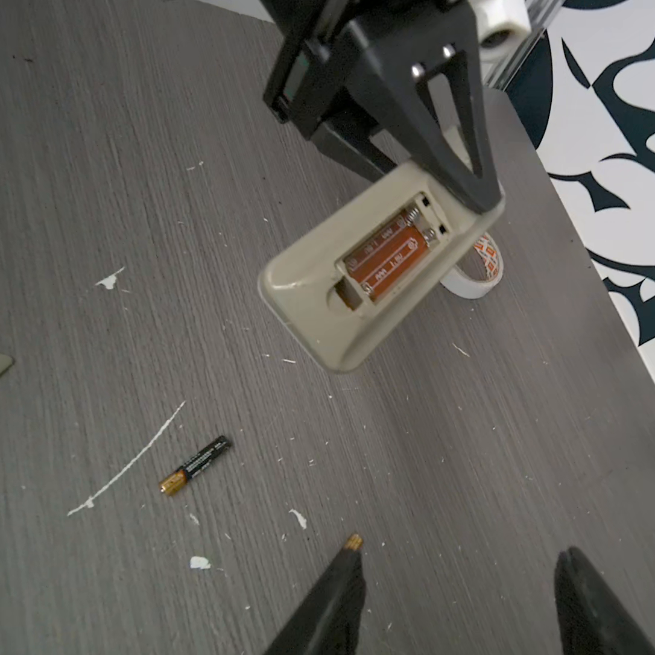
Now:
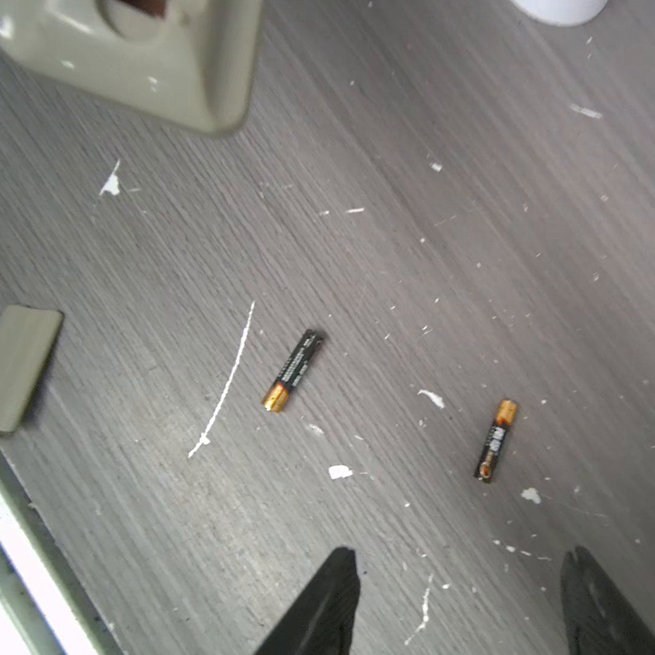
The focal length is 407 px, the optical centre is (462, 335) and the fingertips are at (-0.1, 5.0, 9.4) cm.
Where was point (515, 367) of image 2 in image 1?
[370, 510]
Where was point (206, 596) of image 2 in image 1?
out of view
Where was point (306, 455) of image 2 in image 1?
[175, 540]
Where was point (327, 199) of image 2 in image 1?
[271, 347]
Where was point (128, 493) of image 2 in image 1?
out of view
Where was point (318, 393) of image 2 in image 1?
[208, 489]
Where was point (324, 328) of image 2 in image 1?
[233, 438]
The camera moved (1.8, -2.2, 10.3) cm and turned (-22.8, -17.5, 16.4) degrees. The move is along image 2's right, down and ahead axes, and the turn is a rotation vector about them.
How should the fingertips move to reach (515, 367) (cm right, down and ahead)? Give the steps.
Match in image 1: (370, 510)
Lens distortion: small, but non-square pixels can throw off triangulation
Estimated depth ~ 24.2 cm
Right of the camera ~ 3.2 cm
Down from the camera ~ 1.7 cm
From the fingertips = (right, down, depth) - fingertips = (3.2, 1.7, 24.2) - (-0.1, 5.0, 9.4) = (3.3, -3.3, 14.8) cm
Is that point where the fingertips would close? no
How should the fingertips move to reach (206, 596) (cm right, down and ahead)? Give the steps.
Match in image 1: out of view, so can't triangulate
Estimated depth ~ 19.5 cm
Right of the camera ~ -12.2 cm
Down from the camera ~ 11.7 cm
From the fingertips = (right, down, depth) - fingertips = (-12.2, 11.7, 19.5) - (-0.1, 5.0, 9.4) = (-12.1, 6.7, 10.1) cm
Is that point where the fingertips would close? no
